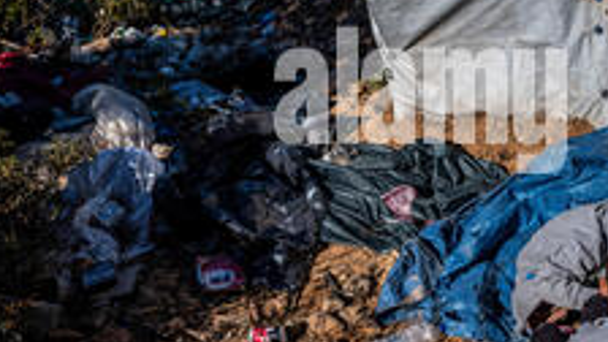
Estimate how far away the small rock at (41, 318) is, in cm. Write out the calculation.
Edge pixels: (24, 318), (62, 318)
Physical size ≈ 17.4 cm
Size in the image = 62 − 24 = 38 px
Focal length ≈ 840 px
Depth = focal length × physical size / size in the image = 840 × 17.4 / 38 = 384.6 cm
